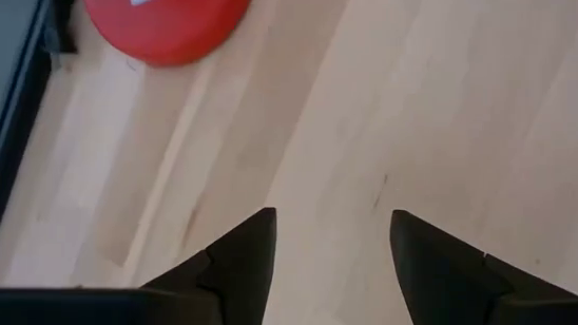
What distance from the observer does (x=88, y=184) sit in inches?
12.09

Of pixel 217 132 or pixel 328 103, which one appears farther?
pixel 217 132

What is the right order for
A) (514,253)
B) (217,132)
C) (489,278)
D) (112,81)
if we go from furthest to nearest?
(112,81) → (217,132) → (514,253) → (489,278)

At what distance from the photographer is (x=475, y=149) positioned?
8.36 inches

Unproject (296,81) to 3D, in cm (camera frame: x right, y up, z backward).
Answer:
(0.6, 5.9, -25.0)

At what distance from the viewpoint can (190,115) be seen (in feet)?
0.908

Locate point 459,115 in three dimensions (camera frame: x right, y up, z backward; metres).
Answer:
(0.110, 0.030, -0.216)

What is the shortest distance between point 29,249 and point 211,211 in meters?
0.199

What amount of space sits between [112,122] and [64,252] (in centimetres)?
12.8

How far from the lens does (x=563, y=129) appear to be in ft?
0.648

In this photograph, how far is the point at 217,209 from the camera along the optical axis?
268mm

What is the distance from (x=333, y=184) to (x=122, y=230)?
0.187m

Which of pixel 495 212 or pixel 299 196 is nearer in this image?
pixel 495 212

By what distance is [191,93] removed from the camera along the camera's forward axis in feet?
0.907

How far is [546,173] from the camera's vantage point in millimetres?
200

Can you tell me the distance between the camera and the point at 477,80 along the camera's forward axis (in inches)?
8.37

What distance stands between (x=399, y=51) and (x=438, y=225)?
0.119m

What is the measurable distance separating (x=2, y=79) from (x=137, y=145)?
15.1 centimetres

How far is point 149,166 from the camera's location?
288mm

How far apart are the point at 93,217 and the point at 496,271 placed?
32.2cm

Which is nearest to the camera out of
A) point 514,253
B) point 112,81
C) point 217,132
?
point 514,253

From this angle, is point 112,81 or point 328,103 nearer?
point 328,103

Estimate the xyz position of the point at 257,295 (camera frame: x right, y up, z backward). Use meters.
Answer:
(-0.007, -0.032, -0.082)
